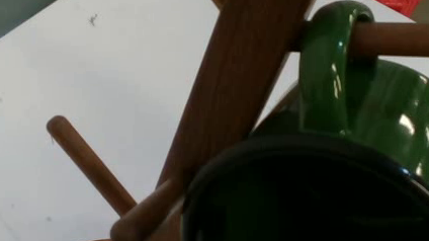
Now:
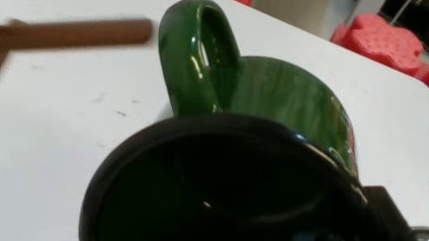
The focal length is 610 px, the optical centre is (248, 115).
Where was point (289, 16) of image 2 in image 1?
hidden
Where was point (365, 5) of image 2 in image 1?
out of view
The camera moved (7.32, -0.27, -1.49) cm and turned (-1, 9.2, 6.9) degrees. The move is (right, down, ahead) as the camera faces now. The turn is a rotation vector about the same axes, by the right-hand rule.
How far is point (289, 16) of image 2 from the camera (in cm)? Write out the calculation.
In image 1: hidden, so can't triangulate
Depth by eye ≈ 191.7 cm
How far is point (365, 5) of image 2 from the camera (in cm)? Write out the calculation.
In image 1: out of view, so can't triangulate
Depth by eye ≈ 139.0 cm
